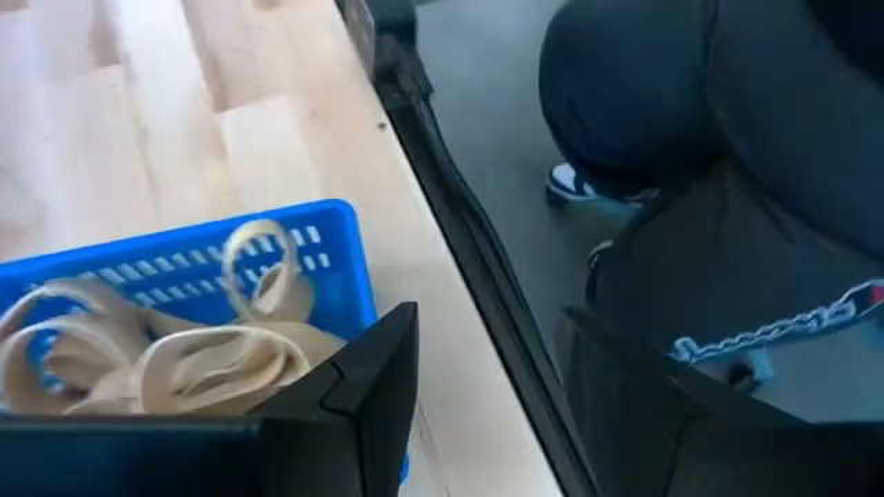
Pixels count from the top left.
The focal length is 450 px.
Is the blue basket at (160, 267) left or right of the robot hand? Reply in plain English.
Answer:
Pretty sure it's left.
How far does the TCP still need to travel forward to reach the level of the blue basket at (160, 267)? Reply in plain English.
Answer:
78 millimeters more.
